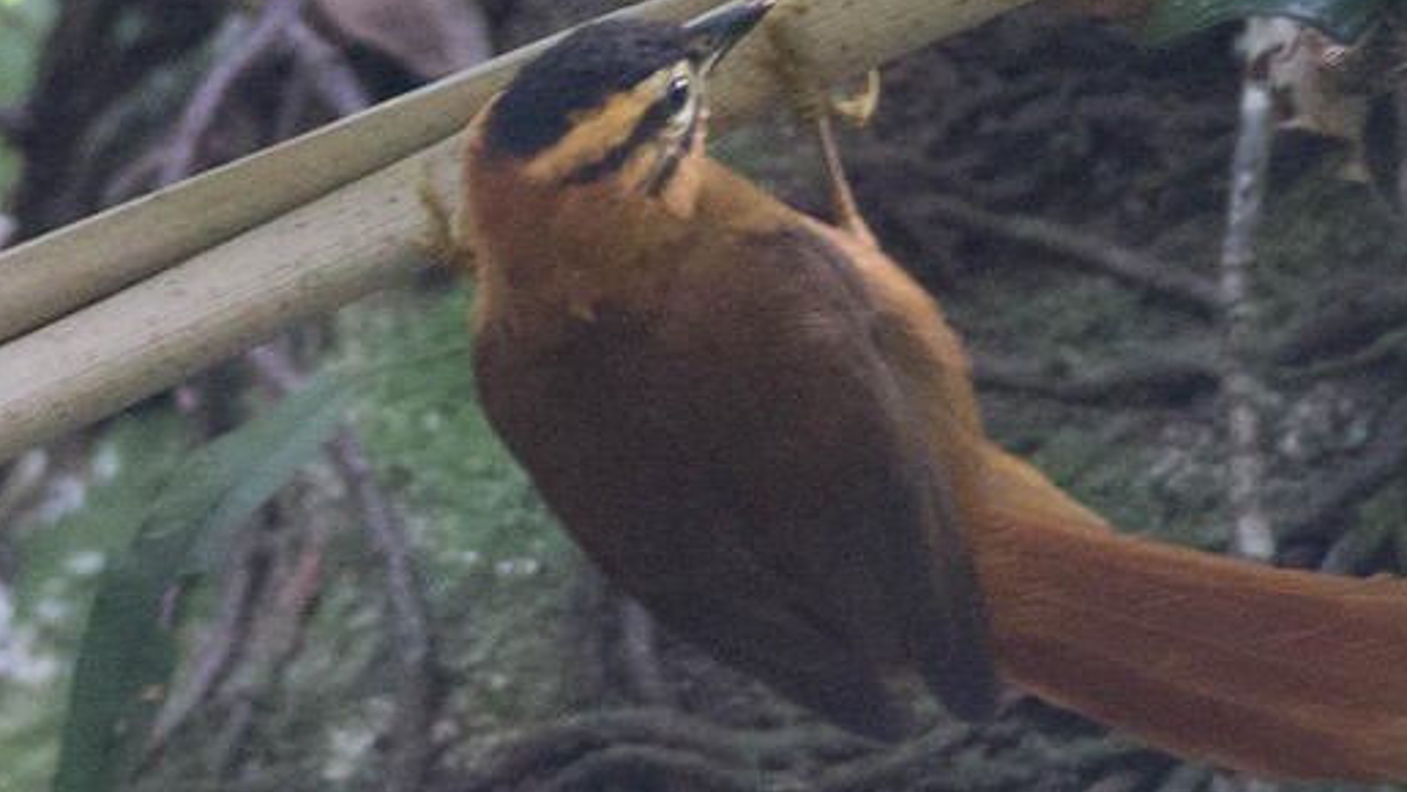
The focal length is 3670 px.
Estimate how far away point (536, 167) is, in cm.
45.7
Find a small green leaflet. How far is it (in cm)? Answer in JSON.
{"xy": [151, 624], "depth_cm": 45.2}
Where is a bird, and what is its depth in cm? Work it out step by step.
Pixel: (864, 457)
Opposite edges: (463, 192), (1386, 782)
Size in the image = √((1386 - 463)² + (782 - 192)²) = 1095 px
True size ≈ 13.6 cm
Depth = focal length · true size / size in the image = 3670 · 13.6 / 1095 = 45.6 cm
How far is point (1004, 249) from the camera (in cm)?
51.8
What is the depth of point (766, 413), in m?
0.469
